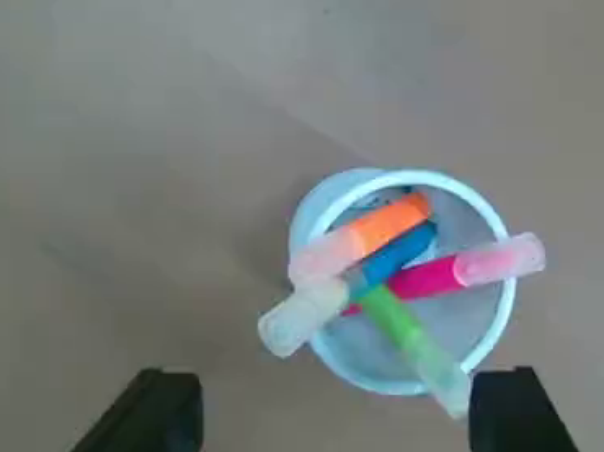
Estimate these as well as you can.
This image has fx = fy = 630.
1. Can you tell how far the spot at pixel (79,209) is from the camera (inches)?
12.7
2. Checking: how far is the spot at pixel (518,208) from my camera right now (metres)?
0.347
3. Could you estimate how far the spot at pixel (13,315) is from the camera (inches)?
12.9
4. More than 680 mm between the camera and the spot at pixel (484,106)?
No.
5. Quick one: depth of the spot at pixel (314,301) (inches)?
8.8
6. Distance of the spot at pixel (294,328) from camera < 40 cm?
Yes.
